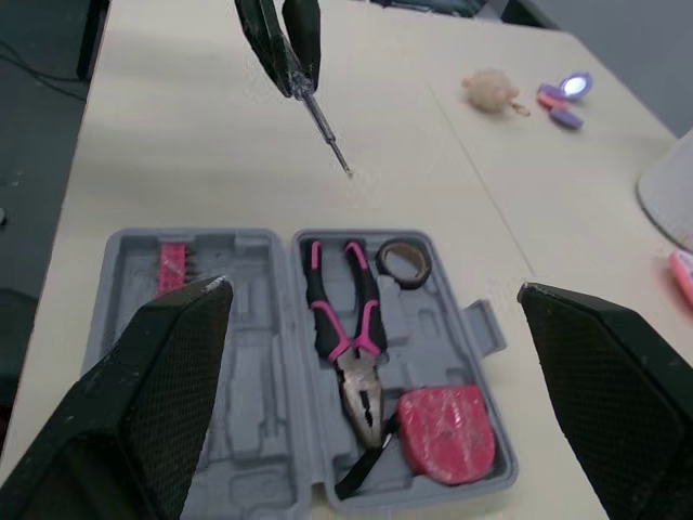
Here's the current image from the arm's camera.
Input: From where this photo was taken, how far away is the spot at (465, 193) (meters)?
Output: 0.427 meters
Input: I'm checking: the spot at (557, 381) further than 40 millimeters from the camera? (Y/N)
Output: Y
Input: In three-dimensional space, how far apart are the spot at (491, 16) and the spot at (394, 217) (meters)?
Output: 0.878 meters
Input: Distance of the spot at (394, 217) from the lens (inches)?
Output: 15.0 inches
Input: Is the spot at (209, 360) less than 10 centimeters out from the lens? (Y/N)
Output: Y
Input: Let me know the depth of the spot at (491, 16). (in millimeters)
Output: 994 millimeters
